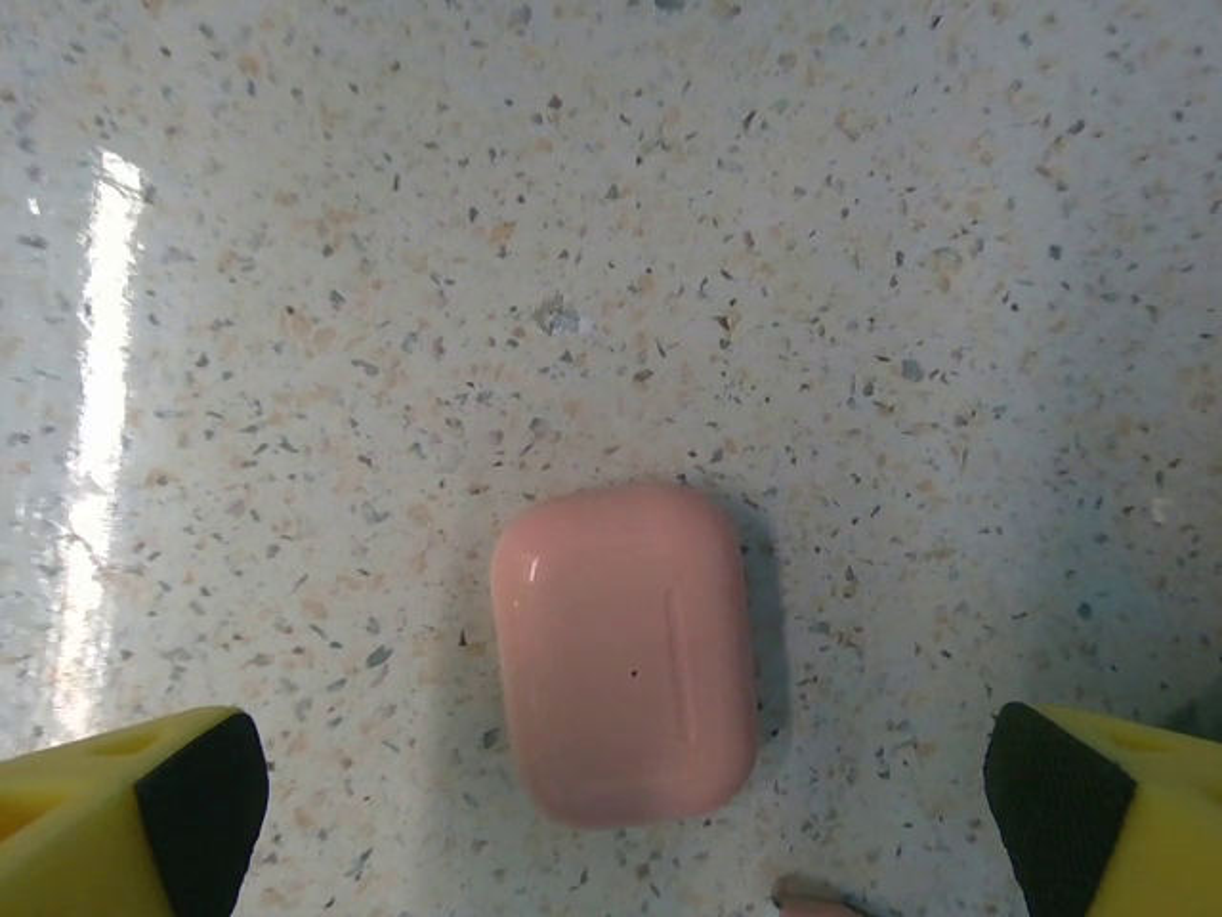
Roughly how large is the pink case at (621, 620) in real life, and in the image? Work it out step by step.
Physical size ≈ 5.8 cm
Edge pixels: (604, 488), (648, 822)
Apparent size = sqrt((648 - 604)^2 + (822 - 488)^2) = 337 px
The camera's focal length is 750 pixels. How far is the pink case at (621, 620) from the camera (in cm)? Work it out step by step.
Depth = focal length * physical size / apparent size = 750 * 5.8 / 337 = 12.9 cm
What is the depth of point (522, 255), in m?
0.141
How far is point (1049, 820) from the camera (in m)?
0.081
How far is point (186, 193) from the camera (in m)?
0.135
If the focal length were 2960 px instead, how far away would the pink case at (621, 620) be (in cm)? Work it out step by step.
Depth = focal length * physical size / apparent size = 2960 * 5.8 / 337 = 50.9 cm
